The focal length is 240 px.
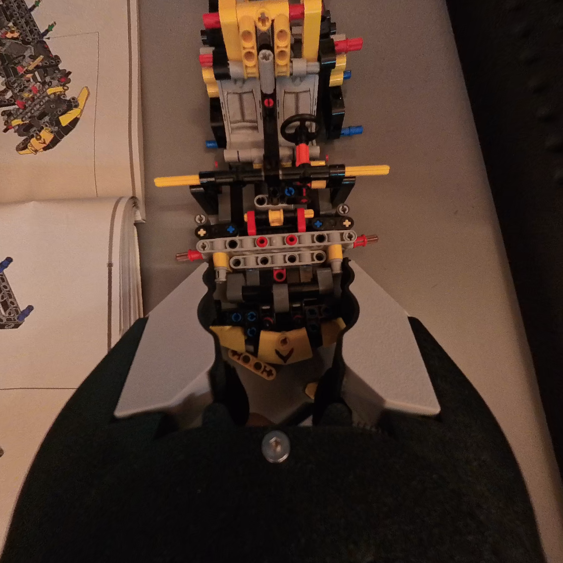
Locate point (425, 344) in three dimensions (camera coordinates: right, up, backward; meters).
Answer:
(0.048, -0.021, -0.078)

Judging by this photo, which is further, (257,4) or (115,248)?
(115,248)

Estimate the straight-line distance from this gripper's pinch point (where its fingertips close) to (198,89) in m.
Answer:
0.148

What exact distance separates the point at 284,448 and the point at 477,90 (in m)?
0.250

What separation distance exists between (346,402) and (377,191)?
141mm

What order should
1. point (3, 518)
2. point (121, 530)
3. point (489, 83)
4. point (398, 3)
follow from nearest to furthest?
point (121, 530)
point (3, 518)
point (489, 83)
point (398, 3)

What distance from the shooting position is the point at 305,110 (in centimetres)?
13.9

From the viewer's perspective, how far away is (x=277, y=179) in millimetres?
124

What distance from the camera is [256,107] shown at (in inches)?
5.37

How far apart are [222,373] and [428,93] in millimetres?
234

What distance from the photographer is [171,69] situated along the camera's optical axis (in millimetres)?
182

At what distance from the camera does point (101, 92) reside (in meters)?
0.175

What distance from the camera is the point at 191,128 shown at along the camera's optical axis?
17.3cm

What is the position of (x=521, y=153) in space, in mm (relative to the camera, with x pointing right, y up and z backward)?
(150, 80, -148)

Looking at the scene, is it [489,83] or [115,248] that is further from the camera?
[489,83]

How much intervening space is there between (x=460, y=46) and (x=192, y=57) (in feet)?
0.673

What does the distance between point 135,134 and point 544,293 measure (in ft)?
0.917

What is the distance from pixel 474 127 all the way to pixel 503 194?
0.057m

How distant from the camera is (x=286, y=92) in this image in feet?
0.436

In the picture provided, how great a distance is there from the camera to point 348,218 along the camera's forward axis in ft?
0.428

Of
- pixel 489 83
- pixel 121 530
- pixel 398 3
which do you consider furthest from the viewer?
pixel 398 3

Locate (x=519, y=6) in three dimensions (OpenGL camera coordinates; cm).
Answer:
(16.2, 18.7, -16.1)

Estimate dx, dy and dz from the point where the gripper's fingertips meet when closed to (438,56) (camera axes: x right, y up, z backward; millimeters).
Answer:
(120, 158, -28)

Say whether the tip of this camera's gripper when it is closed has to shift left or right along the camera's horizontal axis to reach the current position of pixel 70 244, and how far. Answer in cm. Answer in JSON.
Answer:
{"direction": "left", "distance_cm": 12.5}

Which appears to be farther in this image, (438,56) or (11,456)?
(438,56)

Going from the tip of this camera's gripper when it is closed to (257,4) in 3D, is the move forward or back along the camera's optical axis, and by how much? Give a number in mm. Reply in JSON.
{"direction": "back", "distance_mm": 45}

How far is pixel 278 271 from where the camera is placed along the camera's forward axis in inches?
5.17
